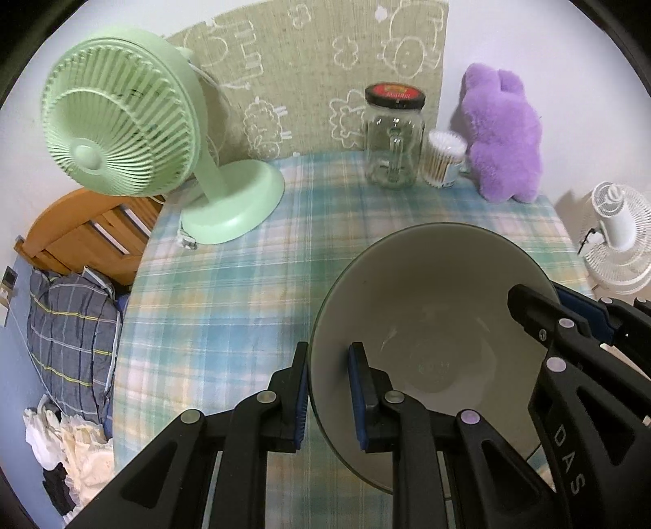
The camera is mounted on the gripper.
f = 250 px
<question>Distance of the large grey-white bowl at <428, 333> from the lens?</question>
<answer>14.5 centimetres.</answer>
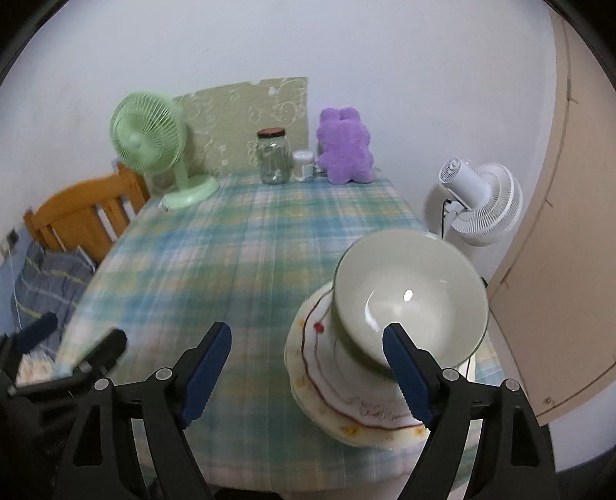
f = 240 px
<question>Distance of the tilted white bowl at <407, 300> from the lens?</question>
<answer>20.7 centimetres.</answer>
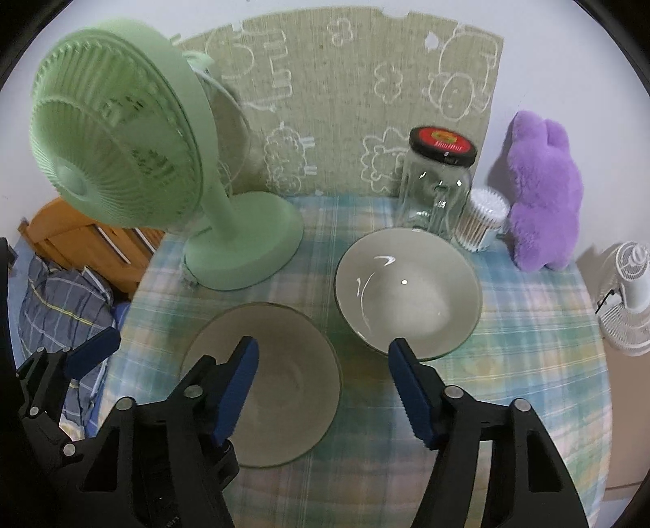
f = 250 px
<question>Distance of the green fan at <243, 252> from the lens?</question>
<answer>29.4 centimetres.</answer>
